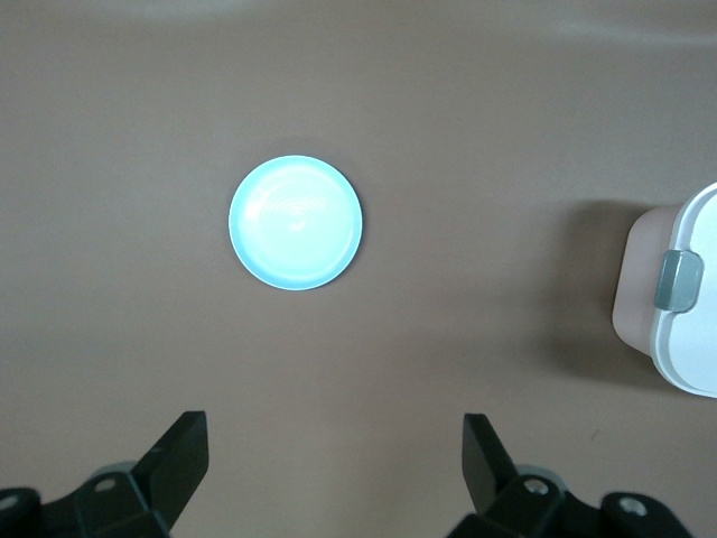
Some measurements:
What's the camera's distance to the light blue plate near column 297, row 222?
Approximately 0.613 meters

I need the width of the light blue plate near column 297, row 222.
Approximately 0.189 meters

What's the straight distance from the white box near column 686, row 325 over to the light blue plate near column 297, row 222?
Approximately 0.481 meters

